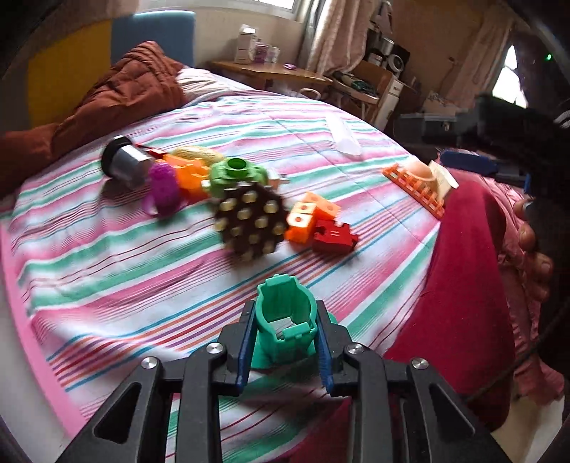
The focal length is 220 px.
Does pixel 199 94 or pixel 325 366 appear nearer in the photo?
pixel 325 366

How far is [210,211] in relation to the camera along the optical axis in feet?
0.715

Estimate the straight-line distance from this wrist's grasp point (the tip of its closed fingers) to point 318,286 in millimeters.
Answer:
68

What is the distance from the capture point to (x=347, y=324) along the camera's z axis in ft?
0.566

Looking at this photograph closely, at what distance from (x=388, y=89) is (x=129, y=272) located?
2.353 m

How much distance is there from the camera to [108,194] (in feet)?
0.650

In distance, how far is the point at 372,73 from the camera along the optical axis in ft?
4.635

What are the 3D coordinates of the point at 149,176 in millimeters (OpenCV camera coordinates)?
(-137, -75, 185)

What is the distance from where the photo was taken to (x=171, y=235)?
0.624 feet

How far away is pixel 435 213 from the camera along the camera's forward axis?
324mm

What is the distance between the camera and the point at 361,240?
0.786ft

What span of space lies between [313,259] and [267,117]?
0.358m

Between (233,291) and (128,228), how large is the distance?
0.424ft

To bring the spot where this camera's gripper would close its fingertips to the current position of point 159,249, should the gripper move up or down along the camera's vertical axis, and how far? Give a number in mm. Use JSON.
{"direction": "up", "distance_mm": 35}

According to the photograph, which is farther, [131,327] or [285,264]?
[285,264]

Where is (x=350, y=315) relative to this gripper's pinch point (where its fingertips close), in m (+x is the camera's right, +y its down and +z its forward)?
(0.058, 0.023, 0.048)

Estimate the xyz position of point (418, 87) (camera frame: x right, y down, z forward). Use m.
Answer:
(1.648, -1.975, 1.715)

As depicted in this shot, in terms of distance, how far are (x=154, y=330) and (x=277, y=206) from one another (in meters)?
0.135

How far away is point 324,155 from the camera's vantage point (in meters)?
0.351

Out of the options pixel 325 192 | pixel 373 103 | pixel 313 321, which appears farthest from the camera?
pixel 373 103

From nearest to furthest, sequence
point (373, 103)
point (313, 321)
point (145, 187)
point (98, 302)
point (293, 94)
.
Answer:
point (313, 321) → point (98, 302) → point (145, 187) → point (293, 94) → point (373, 103)

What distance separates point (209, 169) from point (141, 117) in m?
0.280

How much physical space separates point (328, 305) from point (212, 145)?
11.21 inches

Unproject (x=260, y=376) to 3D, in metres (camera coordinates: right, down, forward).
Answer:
(-0.015, 0.087, 0.131)

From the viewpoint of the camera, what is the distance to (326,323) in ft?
0.312

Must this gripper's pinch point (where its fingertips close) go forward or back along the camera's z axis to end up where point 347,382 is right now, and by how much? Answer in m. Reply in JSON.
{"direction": "back", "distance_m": 0.068}

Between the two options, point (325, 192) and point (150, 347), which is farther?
point (325, 192)
